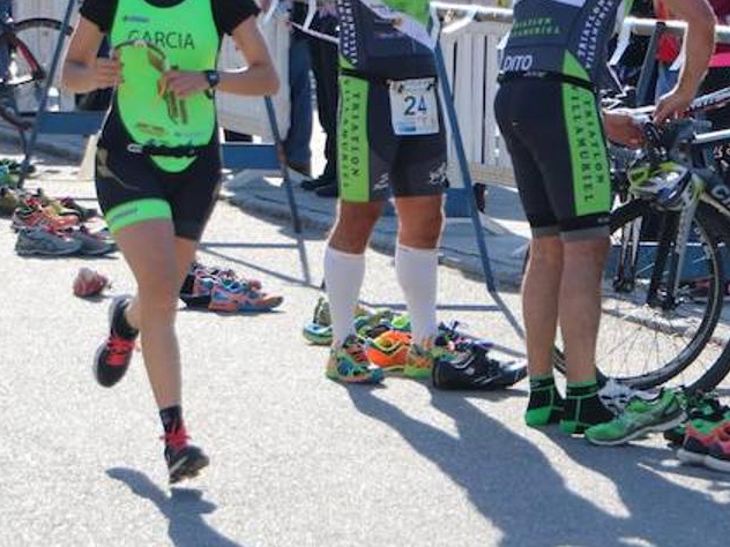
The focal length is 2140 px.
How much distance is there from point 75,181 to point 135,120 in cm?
735

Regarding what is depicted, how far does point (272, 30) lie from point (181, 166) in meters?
6.28

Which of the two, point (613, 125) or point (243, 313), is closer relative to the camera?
point (613, 125)

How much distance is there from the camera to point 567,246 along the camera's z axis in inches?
286

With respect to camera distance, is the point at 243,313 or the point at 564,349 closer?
the point at 564,349

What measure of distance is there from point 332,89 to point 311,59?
35cm

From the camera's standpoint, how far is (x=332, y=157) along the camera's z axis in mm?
12284

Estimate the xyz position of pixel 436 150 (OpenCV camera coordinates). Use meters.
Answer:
(0.27, -0.47, 8.15)

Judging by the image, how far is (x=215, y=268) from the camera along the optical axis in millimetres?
10161

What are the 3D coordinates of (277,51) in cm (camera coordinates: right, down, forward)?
(-52, -133, 1284)

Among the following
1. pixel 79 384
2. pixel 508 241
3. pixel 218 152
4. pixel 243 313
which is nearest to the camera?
pixel 218 152

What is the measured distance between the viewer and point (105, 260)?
10.9 m

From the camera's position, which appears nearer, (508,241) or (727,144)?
(727,144)

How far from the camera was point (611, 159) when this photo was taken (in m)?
7.97

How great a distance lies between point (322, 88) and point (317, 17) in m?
0.59

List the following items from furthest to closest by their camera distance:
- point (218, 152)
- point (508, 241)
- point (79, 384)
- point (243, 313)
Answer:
point (508, 241), point (243, 313), point (79, 384), point (218, 152)

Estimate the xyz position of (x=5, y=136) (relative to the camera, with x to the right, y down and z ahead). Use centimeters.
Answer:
(-268, -103, 1622)

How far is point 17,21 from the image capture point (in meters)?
15.8

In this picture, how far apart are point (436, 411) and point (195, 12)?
1.80 m

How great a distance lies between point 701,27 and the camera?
703 cm

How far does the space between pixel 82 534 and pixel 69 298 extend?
3.80 metres

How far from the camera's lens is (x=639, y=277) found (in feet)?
26.3

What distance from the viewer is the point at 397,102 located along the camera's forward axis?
8.11m
